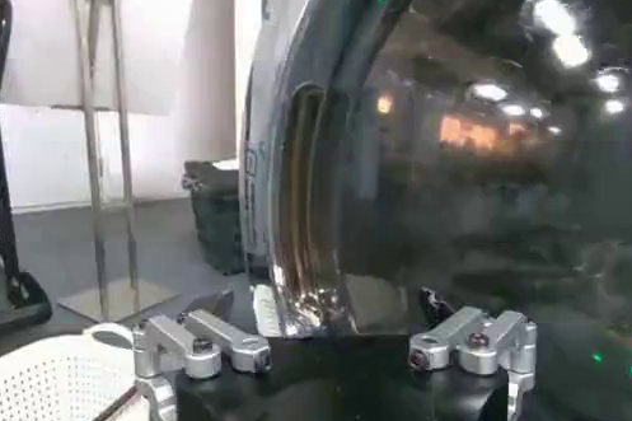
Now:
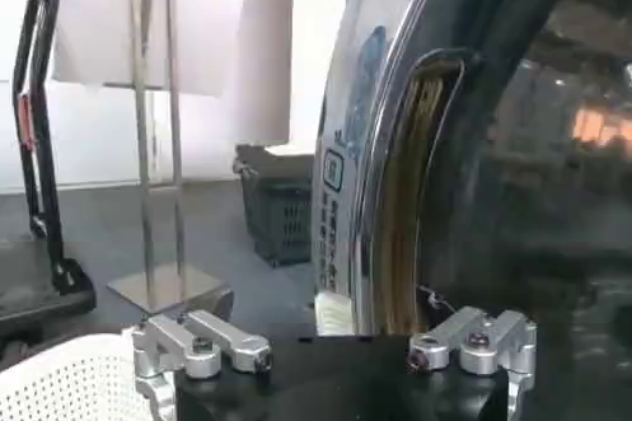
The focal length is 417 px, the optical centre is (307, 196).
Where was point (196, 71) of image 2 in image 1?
[143, 92]
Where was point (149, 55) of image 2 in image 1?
[97, 78]
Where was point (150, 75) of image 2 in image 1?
[97, 96]
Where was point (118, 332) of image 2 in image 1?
[80, 333]
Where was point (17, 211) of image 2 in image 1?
out of view
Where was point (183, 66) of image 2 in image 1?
[131, 88]
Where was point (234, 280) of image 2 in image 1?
[187, 290]
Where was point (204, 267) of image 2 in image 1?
[157, 280]
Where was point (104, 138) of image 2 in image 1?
[50, 159]
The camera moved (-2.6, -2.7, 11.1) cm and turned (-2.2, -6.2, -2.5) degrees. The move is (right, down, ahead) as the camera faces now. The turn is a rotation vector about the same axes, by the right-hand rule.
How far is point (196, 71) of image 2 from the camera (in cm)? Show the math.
Match in image 1: (143, 92)
Lens distortion: small
Without the rotation = (143, 92) rotated by (2.2, 6.2, 2.5) degrees = (197, 73)
Parallax in y = 73 − 71 = 2 px, too small to triangulate
Depth ≈ 140.0 cm
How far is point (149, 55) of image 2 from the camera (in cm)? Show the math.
Match in image 1: (97, 78)
Lens distortion: small
Without the rotation = (97, 78) rotated by (2.2, 6.2, 2.5) degrees = (154, 59)
Parallax in x = 154 − 149 = 5 px, too small to triangulate
Depth ≈ 129.4 cm
